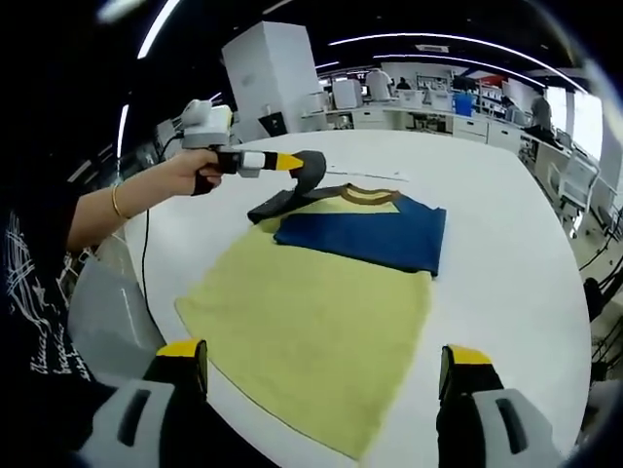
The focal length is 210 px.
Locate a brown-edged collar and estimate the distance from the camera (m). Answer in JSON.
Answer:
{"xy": [371, 195], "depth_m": 0.417}

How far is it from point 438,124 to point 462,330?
15.751 feet

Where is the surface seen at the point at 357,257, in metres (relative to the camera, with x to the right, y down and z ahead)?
(0.053, 0.013, 0.299)

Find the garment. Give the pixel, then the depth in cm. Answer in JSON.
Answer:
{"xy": [364, 234], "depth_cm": 33.2}

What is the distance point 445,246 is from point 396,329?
0.160m

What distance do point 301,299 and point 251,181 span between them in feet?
1.754

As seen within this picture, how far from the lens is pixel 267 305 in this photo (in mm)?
268

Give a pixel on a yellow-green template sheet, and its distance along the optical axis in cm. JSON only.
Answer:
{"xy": [311, 331], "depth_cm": 22.7}

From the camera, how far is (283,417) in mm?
155

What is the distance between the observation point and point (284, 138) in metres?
1.168

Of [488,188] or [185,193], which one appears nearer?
[185,193]

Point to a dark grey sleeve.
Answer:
(293, 189)

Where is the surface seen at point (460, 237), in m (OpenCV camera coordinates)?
(0.231, -0.020, 0.285)

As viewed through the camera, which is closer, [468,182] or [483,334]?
[483,334]

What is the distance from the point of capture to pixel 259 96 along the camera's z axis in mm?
2298

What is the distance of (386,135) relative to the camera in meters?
0.815

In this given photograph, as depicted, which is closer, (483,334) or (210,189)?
(483,334)

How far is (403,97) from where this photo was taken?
1.645 metres

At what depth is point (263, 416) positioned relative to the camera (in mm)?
157

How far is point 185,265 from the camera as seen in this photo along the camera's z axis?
1.237 feet

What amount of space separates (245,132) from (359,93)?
146.8 centimetres
